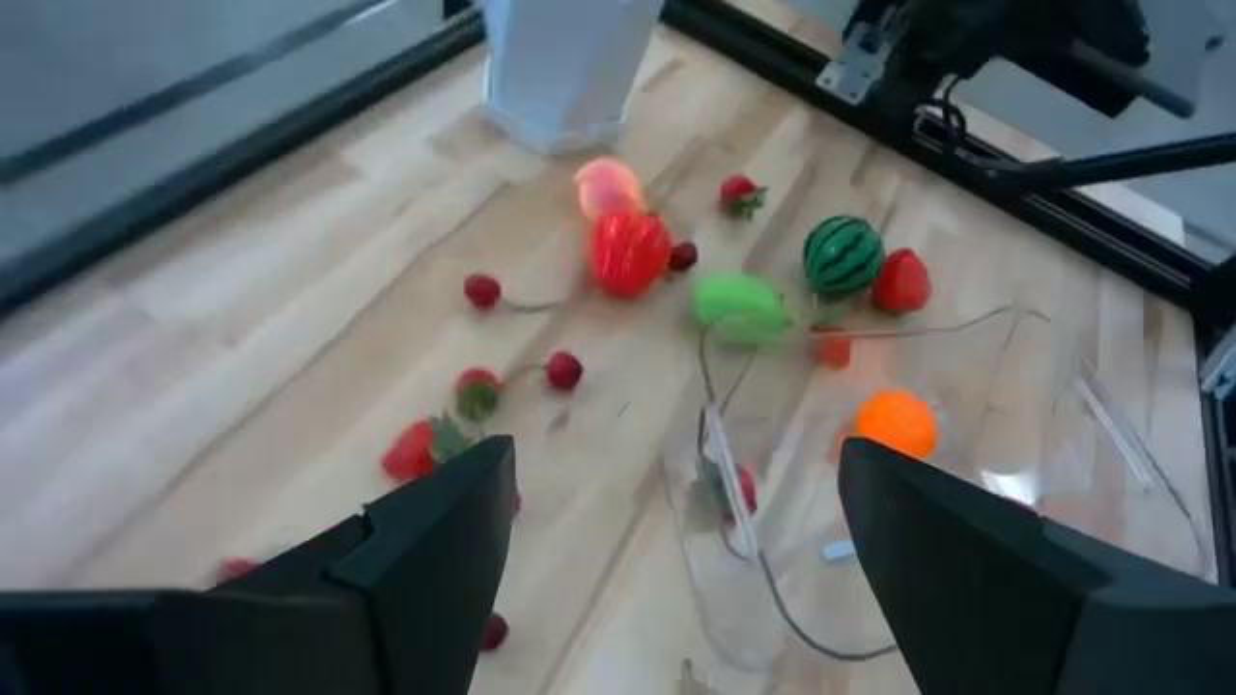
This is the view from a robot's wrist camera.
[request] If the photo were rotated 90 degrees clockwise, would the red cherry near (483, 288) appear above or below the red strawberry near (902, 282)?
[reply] above
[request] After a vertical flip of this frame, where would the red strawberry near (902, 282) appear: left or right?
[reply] right
